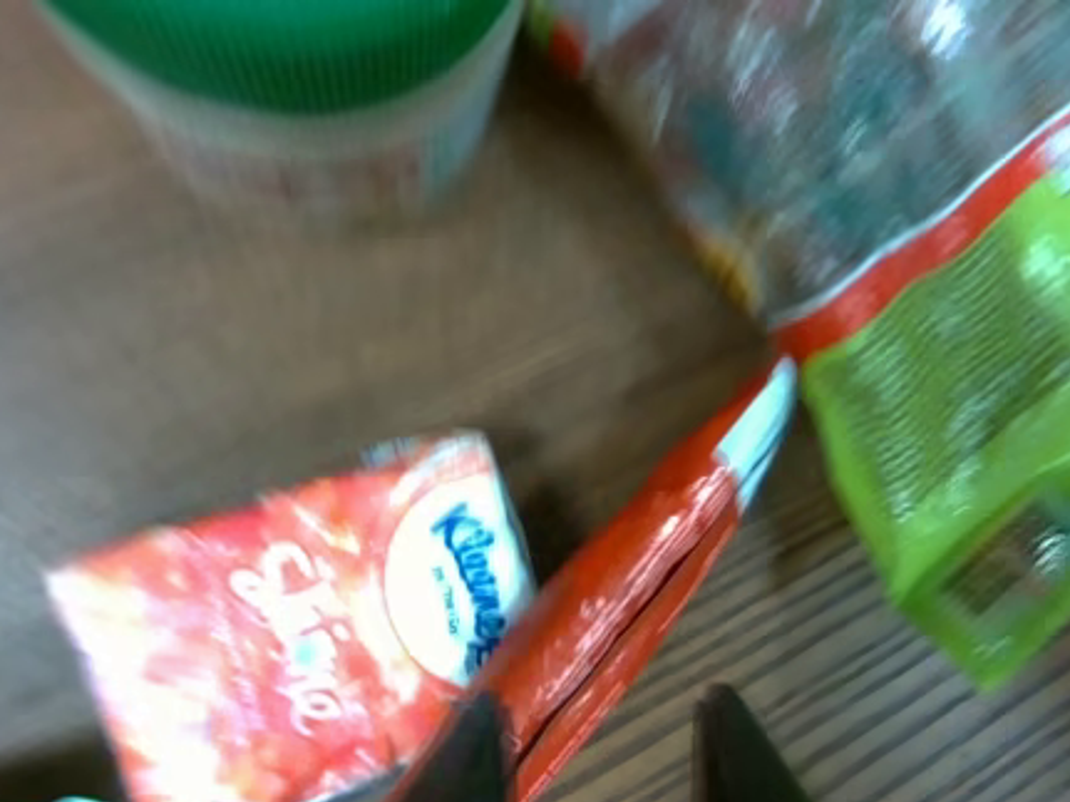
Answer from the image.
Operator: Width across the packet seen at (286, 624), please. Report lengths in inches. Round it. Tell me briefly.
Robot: Edge to edge, the packet seen at (286, 624) spans 3 inches.
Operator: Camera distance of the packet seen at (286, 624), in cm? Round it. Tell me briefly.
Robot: The packet seen at (286, 624) has a depth from the camera of 13 centimetres.
